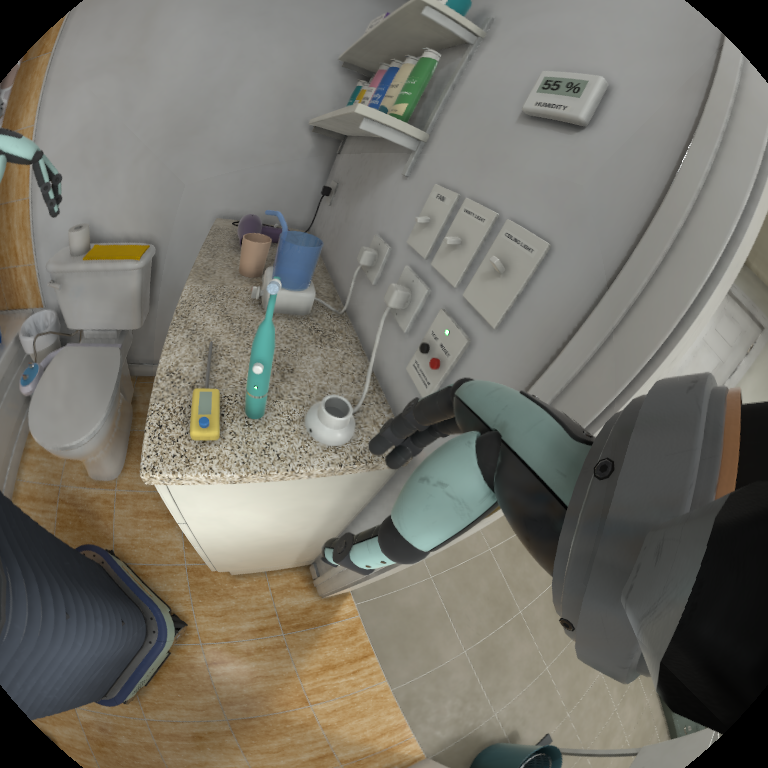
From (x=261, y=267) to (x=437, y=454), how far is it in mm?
703

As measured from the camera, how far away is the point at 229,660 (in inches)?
22.54

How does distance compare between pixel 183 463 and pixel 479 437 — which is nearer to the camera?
pixel 479 437

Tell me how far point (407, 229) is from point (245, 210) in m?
0.81

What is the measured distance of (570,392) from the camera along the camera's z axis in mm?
229

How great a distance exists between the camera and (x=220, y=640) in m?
0.61

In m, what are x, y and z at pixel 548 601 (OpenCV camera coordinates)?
(0.921, 1.218, 1.145)

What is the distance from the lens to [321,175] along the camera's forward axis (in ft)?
2.98

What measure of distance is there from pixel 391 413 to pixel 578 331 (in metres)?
0.34

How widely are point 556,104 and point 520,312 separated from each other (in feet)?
0.87

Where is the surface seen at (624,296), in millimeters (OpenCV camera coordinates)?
(196, -71, 175)

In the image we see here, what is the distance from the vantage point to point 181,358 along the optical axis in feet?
1.28

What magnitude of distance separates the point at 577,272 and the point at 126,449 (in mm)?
1530

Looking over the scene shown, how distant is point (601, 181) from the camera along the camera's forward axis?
0.597 feet

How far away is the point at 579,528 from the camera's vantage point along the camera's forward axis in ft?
0.12

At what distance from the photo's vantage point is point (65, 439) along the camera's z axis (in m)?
0.48

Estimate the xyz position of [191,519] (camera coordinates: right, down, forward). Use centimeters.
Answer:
(-32.3, 22.7, 38.3)

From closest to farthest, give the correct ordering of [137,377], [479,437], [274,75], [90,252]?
[479,437] < [274,75] < [90,252] < [137,377]

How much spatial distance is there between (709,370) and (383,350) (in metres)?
2.58

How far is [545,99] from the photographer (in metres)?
0.19

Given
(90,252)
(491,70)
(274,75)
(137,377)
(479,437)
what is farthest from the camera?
(137,377)

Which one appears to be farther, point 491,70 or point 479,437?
point 491,70
